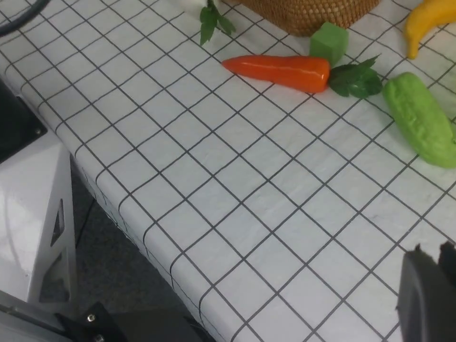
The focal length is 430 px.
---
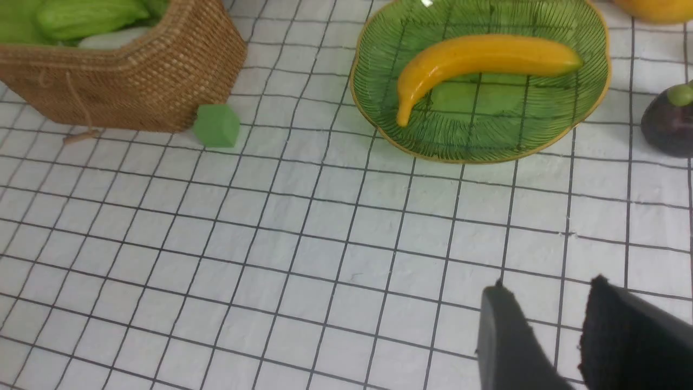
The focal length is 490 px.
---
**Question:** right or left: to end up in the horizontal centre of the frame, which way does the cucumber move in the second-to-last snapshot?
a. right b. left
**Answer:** b

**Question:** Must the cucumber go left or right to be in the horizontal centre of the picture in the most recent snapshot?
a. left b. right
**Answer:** b

